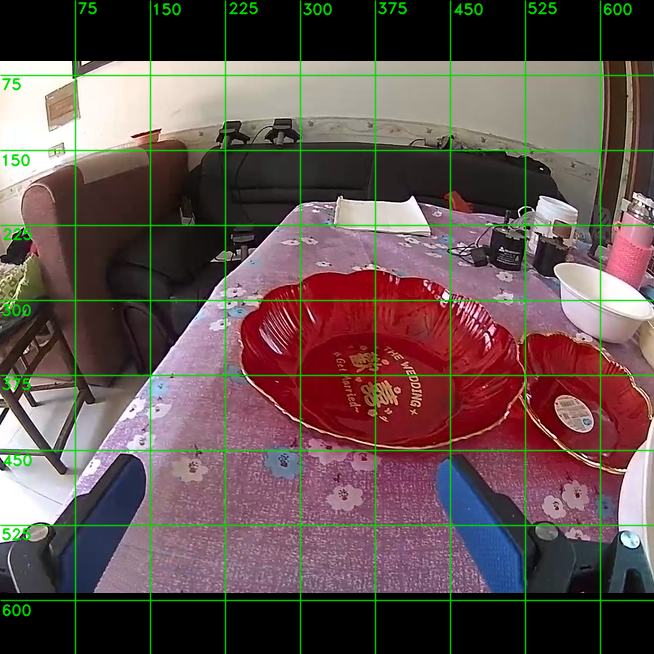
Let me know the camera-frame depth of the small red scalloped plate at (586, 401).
9.7 inches
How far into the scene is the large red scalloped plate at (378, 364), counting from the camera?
11.1 inches
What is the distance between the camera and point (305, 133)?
62.2 inches
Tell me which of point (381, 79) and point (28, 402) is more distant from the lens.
point (381, 79)
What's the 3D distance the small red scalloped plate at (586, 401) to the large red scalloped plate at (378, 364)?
8.1 inches
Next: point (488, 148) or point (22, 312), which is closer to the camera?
point (22, 312)
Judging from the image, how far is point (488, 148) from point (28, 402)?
103.8 inches
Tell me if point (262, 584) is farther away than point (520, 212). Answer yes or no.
no
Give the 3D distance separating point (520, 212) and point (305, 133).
44.2 inches
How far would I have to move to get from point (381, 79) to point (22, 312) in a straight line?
73.8 inches
